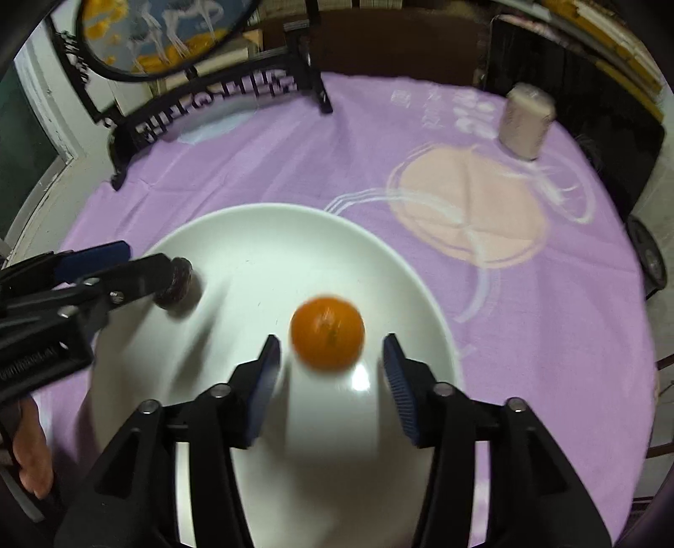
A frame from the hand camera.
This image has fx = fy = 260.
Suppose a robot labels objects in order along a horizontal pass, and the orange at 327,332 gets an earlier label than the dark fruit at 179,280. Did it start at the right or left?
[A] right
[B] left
[A]
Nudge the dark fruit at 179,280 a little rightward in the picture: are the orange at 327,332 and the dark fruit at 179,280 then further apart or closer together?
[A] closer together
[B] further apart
[A]
